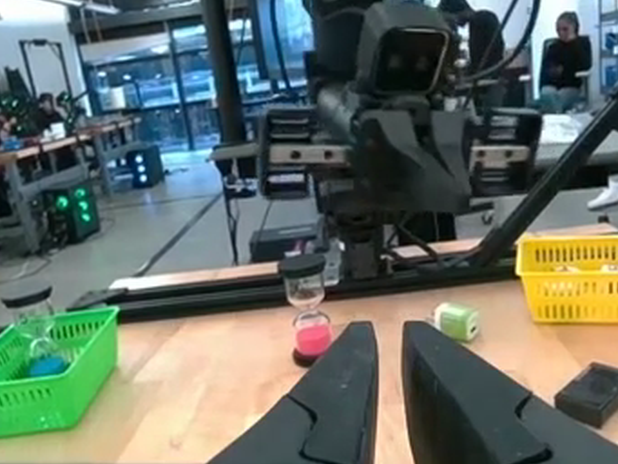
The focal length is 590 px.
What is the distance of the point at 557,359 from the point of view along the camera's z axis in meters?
0.497

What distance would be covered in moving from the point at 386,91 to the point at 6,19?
196.59 inches

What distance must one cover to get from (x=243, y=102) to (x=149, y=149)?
12.515 ft

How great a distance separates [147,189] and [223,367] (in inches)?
190.16

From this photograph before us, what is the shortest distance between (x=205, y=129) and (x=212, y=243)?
4.699 ft

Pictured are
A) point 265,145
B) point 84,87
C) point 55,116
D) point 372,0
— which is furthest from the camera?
point 84,87

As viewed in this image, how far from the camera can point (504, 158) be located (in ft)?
1.265

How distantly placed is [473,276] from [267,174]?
0.405 metres

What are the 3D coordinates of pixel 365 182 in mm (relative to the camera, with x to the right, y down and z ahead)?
(34, -30, 351)

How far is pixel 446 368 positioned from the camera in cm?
8.3

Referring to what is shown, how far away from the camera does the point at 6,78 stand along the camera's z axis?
4.321m

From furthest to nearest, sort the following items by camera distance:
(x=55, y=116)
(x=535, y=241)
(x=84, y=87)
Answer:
(x=84, y=87) → (x=55, y=116) → (x=535, y=241)

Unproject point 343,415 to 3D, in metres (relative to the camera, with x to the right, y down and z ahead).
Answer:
(0.004, 0.022, 0.069)

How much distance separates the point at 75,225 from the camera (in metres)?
4.292

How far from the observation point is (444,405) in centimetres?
7.7

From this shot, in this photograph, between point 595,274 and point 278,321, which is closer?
point 595,274

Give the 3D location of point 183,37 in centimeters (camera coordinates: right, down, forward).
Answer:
(-95.4, -149.2, 454.1)

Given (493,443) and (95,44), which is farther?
(95,44)

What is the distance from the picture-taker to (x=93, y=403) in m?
0.548

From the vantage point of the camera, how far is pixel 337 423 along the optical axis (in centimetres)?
6.7

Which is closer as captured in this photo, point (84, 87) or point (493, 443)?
point (493, 443)

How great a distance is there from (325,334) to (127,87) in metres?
4.508

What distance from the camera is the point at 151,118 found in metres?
4.729
